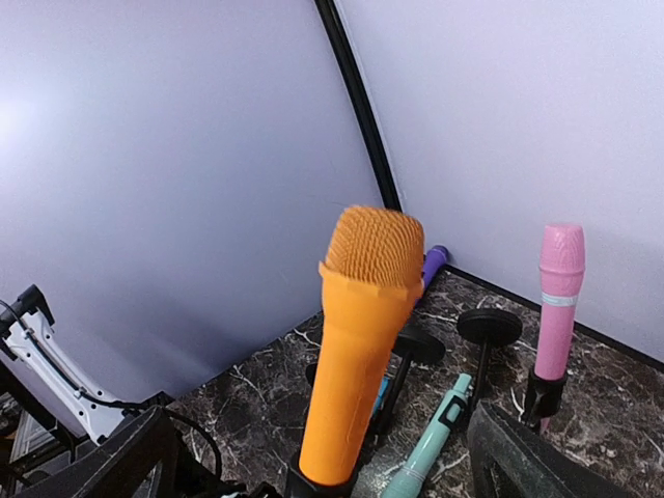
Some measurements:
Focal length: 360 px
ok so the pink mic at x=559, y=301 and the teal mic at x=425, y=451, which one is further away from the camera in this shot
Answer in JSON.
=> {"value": "teal mic"}
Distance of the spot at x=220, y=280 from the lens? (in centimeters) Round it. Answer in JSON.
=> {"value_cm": 74}
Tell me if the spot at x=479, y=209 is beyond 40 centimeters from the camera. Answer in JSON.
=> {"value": true}
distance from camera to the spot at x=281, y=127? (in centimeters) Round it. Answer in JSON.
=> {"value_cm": 72}
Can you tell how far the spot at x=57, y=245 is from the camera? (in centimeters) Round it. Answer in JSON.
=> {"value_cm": 55}
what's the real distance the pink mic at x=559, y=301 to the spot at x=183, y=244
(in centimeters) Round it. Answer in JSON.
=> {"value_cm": 64}
